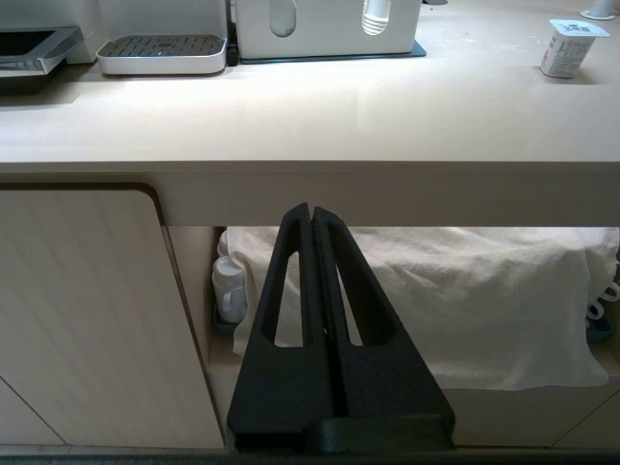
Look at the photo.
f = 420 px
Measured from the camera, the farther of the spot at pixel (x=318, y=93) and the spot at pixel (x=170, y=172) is the spot at pixel (x=318, y=93).
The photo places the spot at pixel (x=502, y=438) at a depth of 42.1 inches.
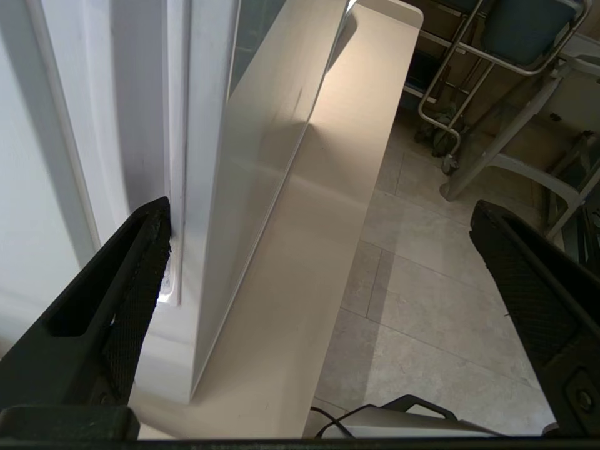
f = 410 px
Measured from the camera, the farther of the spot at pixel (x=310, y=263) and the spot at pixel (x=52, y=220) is the spot at pixel (x=310, y=263).
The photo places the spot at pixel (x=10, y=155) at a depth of 5.1 inches.
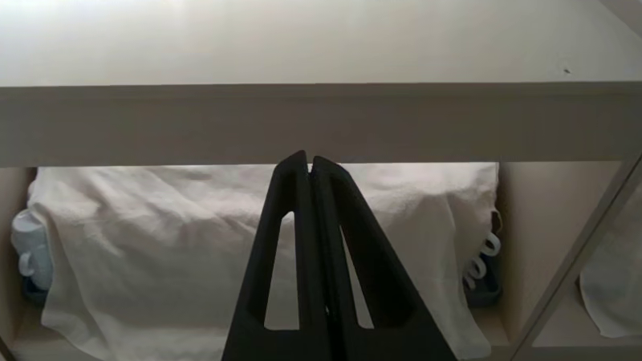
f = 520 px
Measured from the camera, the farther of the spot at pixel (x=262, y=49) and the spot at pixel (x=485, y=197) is the spot at pixel (x=485, y=197).
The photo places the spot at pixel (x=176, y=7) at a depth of 23.4 inches.
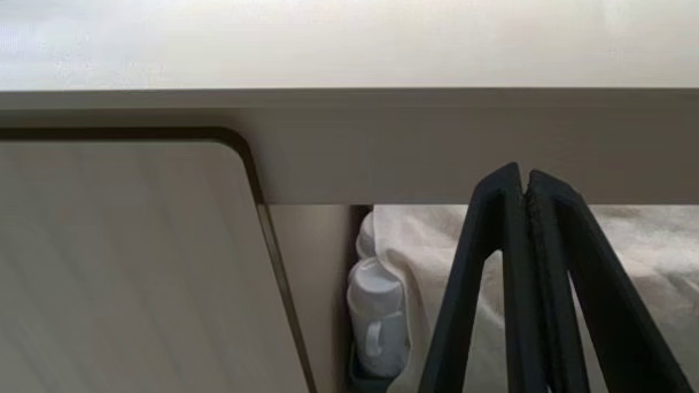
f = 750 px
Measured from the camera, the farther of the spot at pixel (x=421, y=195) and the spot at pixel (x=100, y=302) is the spot at pixel (x=100, y=302).
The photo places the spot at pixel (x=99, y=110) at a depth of 20.2 inches.
